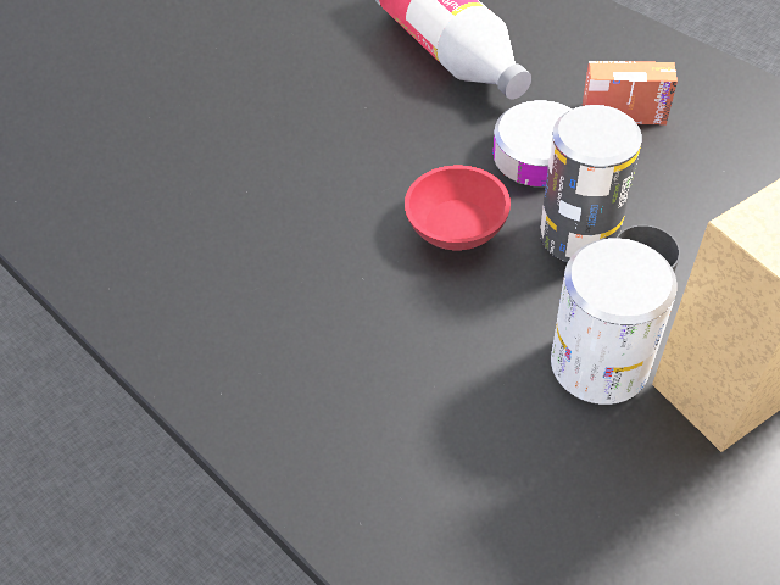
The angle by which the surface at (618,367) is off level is 90°.
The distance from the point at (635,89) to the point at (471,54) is 15.6 centimetres.
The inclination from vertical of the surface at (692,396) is 0°.
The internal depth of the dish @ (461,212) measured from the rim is 2.6 centimetres.
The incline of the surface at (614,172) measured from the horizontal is 90°.
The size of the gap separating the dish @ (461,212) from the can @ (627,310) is 9.9 centimetres.
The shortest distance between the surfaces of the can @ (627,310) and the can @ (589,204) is 6.0 centimetres.
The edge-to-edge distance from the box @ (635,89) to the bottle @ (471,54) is 5.1 centimetres.
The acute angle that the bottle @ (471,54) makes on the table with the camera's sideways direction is 59°.
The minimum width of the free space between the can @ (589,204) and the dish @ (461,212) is 2.7 centimetres.
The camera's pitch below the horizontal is 52°.
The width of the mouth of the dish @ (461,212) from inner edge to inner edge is 8.2 centimetres.
